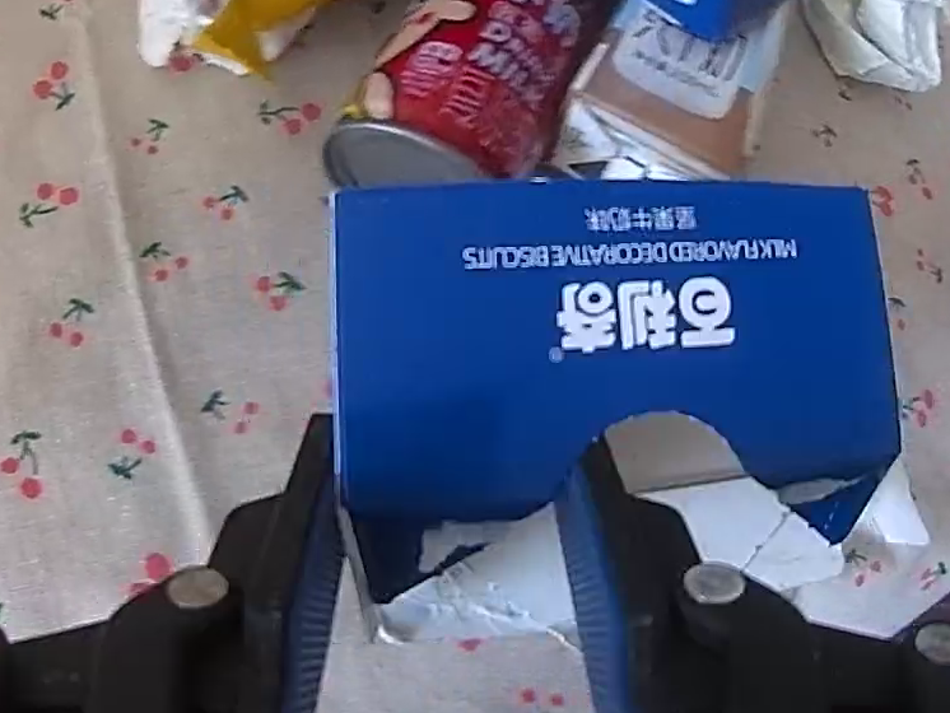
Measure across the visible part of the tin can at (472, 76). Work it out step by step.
Actual size ≈ 4.7 cm
Endpoints: (397, 31), (556, 126)
Apparent size = √((556 - 397)² + (126 - 31)²) = 185 px
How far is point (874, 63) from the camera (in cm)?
24.4
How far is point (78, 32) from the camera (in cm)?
22.3
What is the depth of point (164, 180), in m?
0.209
